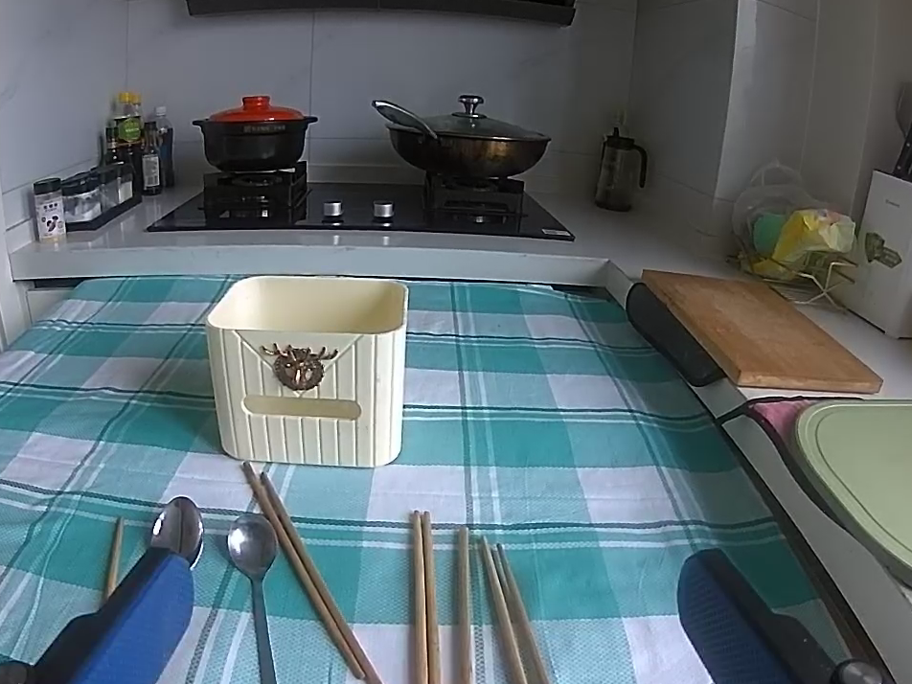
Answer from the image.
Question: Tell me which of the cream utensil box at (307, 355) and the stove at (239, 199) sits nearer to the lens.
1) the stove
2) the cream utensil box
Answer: 2

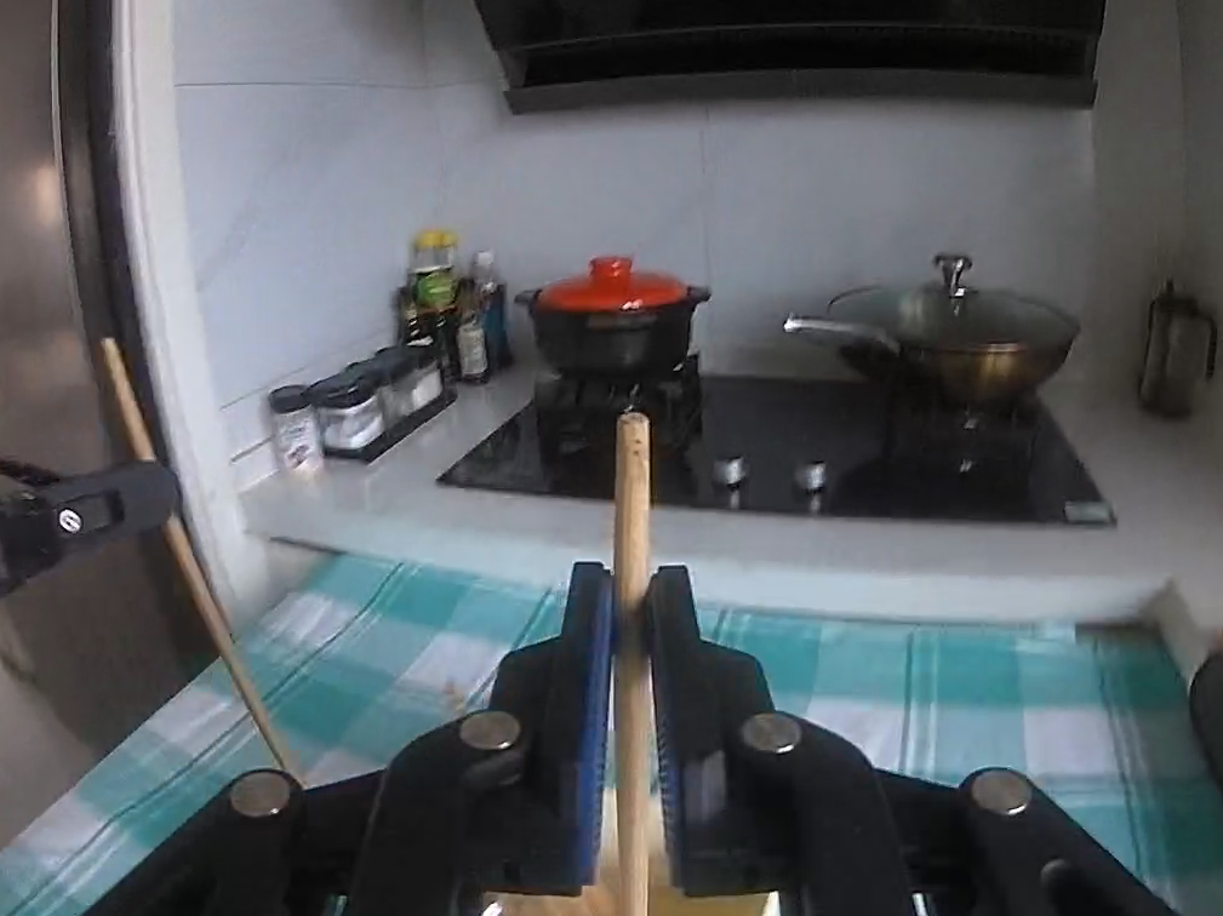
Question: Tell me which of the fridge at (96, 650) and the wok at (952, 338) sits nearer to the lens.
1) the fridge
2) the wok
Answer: 2

